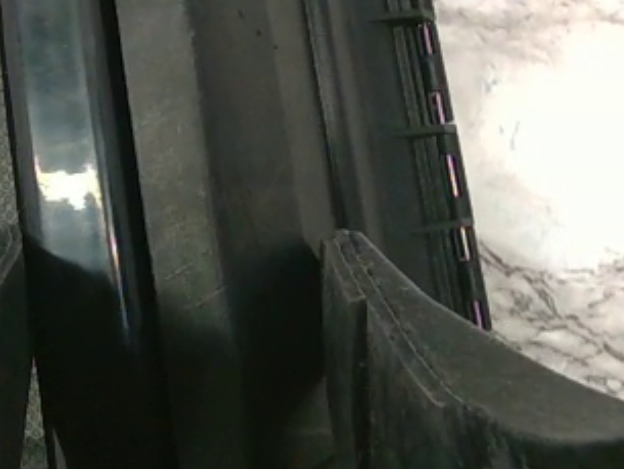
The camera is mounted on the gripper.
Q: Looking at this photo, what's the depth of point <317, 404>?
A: approximately 14.6cm
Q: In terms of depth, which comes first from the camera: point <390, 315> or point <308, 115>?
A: point <390, 315>
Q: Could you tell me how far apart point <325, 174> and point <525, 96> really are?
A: approximately 17.4cm
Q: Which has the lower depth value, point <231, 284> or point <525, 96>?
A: point <231, 284>
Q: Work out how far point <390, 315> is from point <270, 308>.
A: approximately 3.9cm
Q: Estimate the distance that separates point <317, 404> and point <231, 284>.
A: approximately 3.0cm
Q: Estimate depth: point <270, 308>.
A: approximately 13.9cm
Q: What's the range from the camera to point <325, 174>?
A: approximately 16.2cm
